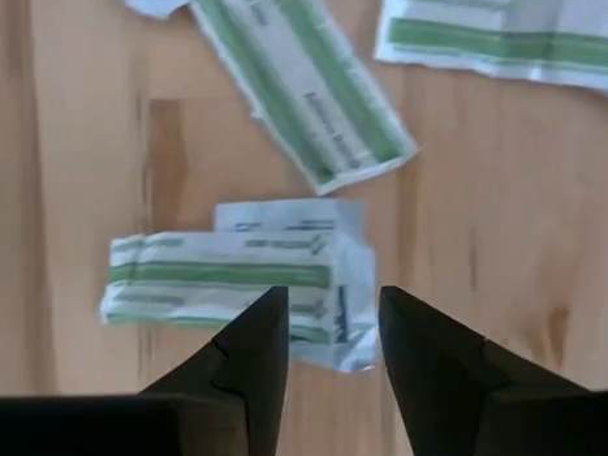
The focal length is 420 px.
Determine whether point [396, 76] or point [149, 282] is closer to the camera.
point [396, 76]
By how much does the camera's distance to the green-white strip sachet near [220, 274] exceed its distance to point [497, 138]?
2.1 centimeters
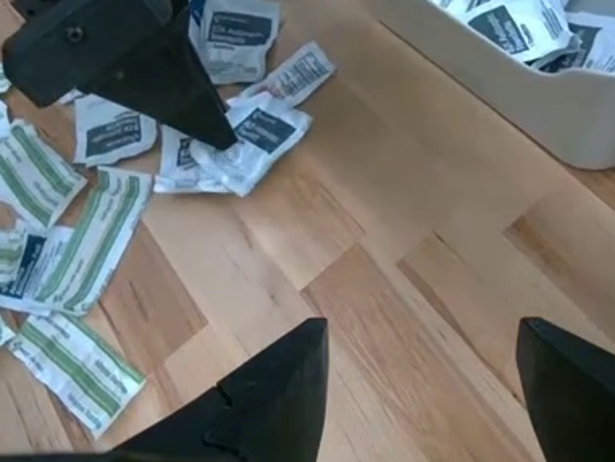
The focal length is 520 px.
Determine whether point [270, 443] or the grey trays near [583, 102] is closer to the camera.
point [270, 443]
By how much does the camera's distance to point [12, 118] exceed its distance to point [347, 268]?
11.7 centimeters
